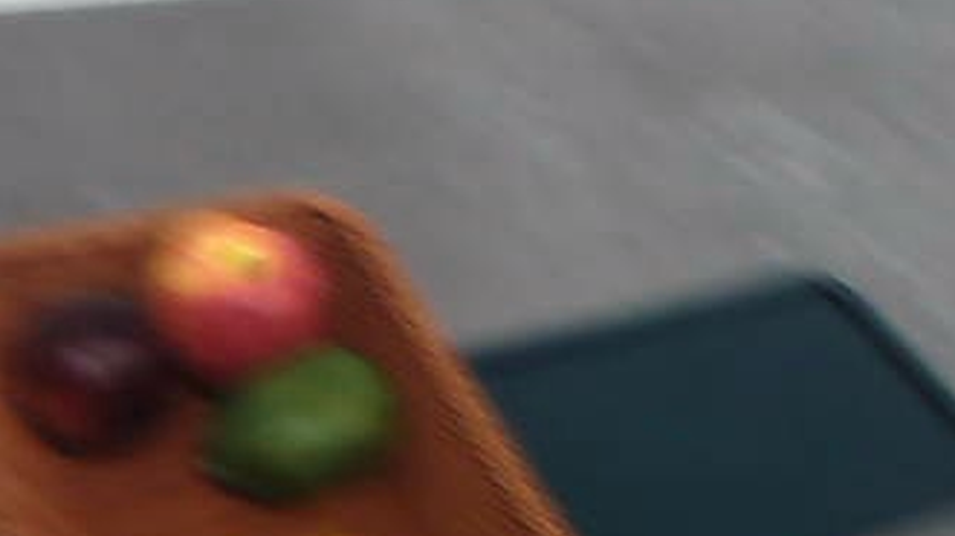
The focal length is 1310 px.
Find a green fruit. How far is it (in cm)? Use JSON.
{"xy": [313, 418], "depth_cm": 51.9}
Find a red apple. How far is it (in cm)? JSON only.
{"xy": [235, 291], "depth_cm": 53.9}
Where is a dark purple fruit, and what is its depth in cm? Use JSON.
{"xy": [88, 375], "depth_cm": 51.5}
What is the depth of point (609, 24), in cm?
91.3
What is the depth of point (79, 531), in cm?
51.6
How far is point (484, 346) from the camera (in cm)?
65.2
